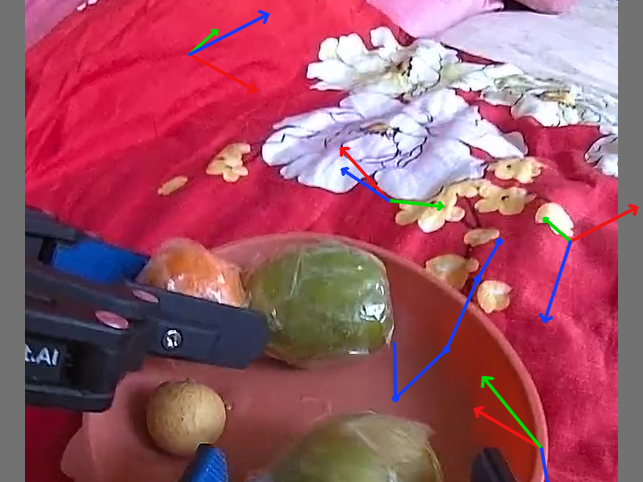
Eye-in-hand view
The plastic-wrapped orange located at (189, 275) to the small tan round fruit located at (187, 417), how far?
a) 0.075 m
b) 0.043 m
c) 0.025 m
b) 0.043 m

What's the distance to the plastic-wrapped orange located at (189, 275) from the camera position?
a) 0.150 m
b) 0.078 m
a) 0.150 m

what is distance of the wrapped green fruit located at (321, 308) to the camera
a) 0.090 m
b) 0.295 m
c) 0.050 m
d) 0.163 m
d) 0.163 m

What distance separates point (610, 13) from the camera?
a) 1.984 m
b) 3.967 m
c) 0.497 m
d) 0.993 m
d) 0.993 m

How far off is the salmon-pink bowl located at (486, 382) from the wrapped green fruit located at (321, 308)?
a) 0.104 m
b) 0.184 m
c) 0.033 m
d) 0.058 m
d) 0.058 m

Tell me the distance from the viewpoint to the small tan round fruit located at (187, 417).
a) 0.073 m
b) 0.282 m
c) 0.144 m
c) 0.144 m

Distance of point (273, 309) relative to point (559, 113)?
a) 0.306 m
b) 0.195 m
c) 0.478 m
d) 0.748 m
a) 0.306 m

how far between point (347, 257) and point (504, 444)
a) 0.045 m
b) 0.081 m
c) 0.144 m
b) 0.081 m

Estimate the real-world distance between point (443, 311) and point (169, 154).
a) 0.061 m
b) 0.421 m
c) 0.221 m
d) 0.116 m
c) 0.221 m

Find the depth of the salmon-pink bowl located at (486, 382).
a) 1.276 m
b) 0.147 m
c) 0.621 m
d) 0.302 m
b) 0.147 m

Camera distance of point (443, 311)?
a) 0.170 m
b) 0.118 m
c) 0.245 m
a) 0.170 m

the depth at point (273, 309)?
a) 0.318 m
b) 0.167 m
b) 0.167 m

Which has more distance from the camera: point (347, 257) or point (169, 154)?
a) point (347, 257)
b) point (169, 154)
b) point (169, 154)

